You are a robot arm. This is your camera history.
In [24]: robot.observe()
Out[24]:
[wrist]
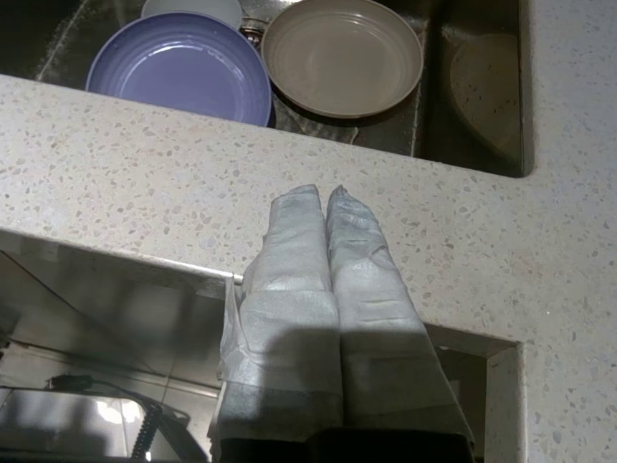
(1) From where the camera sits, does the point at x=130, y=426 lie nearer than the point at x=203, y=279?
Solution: no
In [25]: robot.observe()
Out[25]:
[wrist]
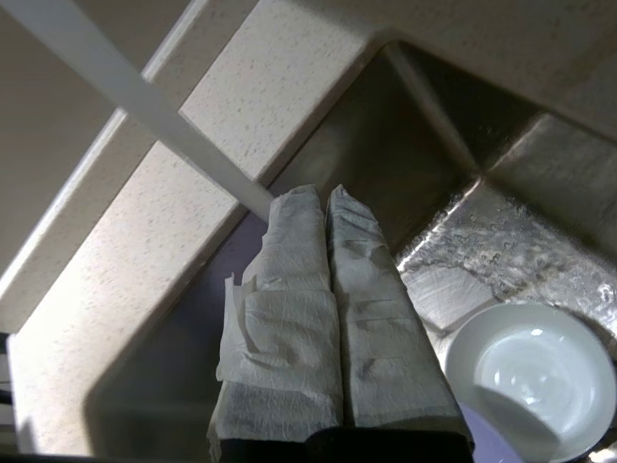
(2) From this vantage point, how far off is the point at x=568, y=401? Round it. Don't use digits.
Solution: fifteen inches
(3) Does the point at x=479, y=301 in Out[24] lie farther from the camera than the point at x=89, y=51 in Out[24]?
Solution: no
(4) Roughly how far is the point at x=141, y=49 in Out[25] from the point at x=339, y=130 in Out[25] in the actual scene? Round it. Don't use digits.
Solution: eight inches
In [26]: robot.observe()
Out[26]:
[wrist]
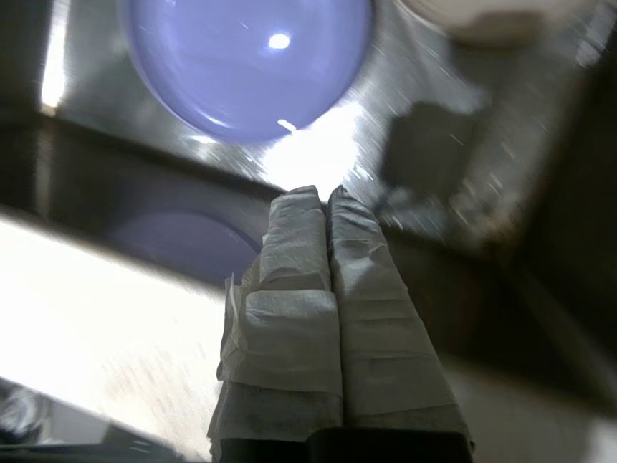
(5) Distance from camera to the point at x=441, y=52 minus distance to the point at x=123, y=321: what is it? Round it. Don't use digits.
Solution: six inches
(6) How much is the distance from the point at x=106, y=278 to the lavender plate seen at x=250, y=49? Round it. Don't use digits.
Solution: nine inches
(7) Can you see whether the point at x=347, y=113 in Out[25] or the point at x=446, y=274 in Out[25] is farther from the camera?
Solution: the point at x=446, y=274 in Out[25]
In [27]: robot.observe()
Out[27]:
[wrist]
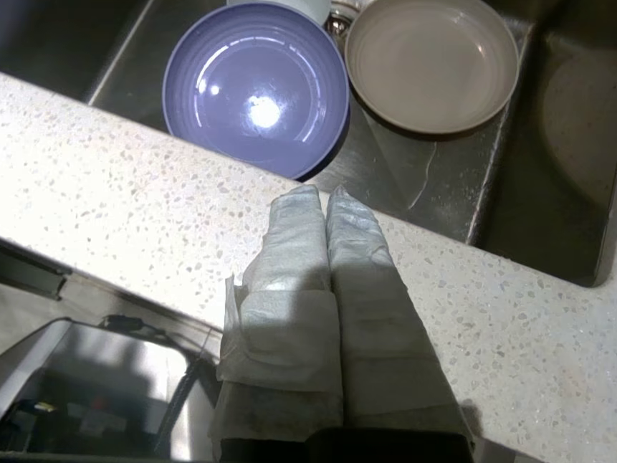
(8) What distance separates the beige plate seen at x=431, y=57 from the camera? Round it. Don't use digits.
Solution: twenty-two inches
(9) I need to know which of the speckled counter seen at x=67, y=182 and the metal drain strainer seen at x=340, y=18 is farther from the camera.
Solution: the metal drain strainer
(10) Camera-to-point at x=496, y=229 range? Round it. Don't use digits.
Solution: nineteen inches
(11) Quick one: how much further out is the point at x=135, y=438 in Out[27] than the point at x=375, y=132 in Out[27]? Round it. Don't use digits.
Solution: nine inches
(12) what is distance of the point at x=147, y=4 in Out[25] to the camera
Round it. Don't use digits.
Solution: sixteen inches
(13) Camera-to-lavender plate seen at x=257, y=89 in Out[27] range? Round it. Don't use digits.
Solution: twenty inches
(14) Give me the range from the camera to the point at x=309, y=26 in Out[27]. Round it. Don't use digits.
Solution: nineteen inches
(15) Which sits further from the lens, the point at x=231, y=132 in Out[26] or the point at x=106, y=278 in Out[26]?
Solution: the point at x=231, y=132 in Out[26]
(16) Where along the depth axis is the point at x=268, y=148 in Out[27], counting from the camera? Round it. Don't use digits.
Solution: nineteen inches
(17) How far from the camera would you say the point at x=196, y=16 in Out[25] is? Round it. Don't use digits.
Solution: seventeen inches
